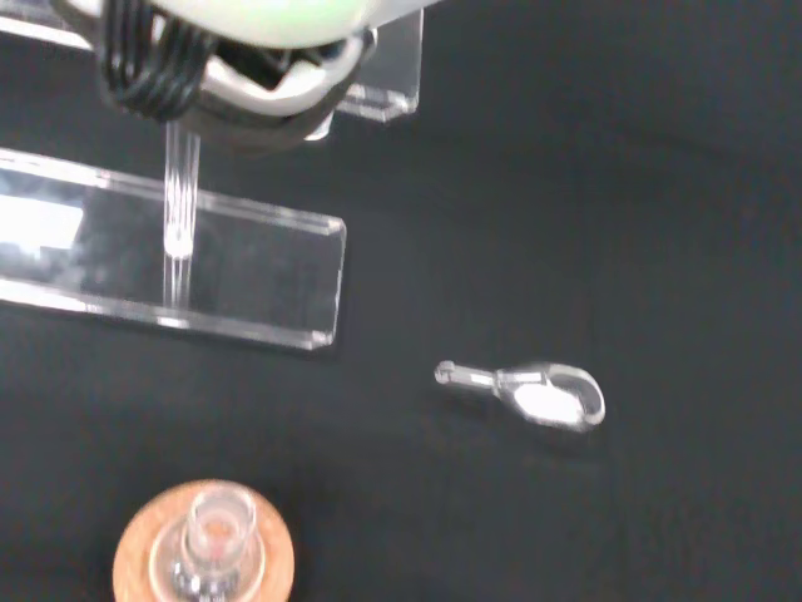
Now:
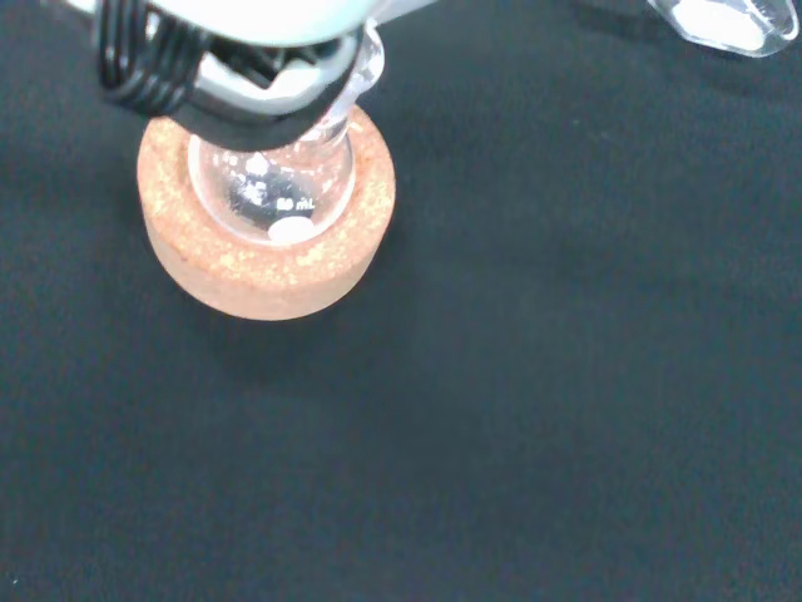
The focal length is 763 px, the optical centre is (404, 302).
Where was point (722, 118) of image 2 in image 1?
[547, 481]
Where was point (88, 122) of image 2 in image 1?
[80, 519]
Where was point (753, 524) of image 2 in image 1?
out of view
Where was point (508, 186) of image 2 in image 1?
[384, 548]
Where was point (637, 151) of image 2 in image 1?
[482, 512]
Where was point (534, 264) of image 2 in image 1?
out of view
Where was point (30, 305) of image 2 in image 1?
out of view
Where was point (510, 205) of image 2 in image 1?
[385, 563]
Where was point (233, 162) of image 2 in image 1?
[178, 572]
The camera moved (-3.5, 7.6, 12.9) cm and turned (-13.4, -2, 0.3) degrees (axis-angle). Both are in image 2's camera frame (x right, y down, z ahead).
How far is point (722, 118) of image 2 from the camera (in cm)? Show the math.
Match in image 1: (547, 481)
Lens distortion: small
With the camera's turn undone = (547, 481) rotated by (13.4, 2, -0.3) degrees = (571, 299)
Parallax in y = 299 − 118 = 181 px
Pixels from centre = 299 − 302 = -3 px
Depth = (focal length × move down − pixels from centre × move ahead) ÷ parallax = (763 × 7.6 − (-3) × 12.9) ÷ 181 = (5798.8 − (-38.7)) ÷ 181 = 5837.5 ÷ 181 = 32.3 cm
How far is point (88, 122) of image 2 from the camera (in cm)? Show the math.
Match in image 1: (80, 519)
Lens distortion: small
With the camera's turn undone = (80, 519) rotated by (13.4, 2, -0.3) degrees = (123, 335)
Parallax in y = 335 − 122 = 213 px
Pixels from centre = 335 − 302 = 33 px
Depth = (focal length × move down − pixels from centre × move ahead) ÷ parallax = (763 × 7.6 − 33 × 12.9) ÷ 213 = (5798.8 − 425.7) ÷ 213 = 5373.1 ÷ 213 = 25.2 cm
